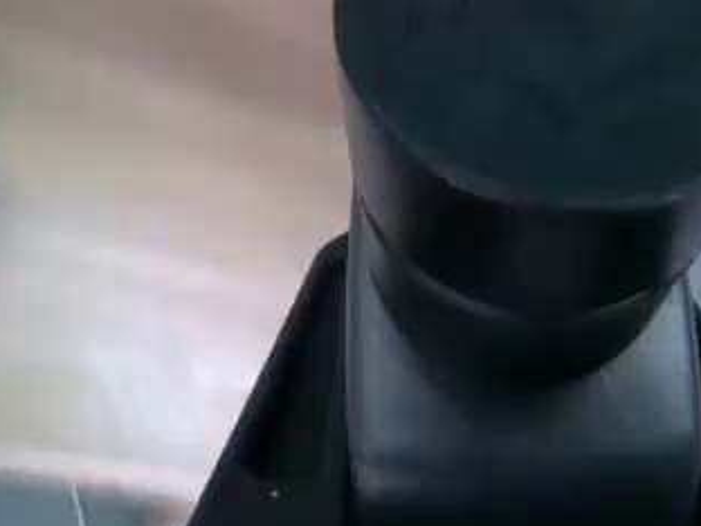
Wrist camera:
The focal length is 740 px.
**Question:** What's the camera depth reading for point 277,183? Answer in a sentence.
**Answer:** Point 277,183 appears at a camera distance of 53.8 centimetres.

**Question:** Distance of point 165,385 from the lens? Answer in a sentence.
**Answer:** From the viewpoint of this photo, point 165,385 is 44.3 centimetres away.

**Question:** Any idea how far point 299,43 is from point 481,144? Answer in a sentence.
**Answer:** Measured point to point, point 299,43 and point 481,144 are 58.5 centimetres apart.

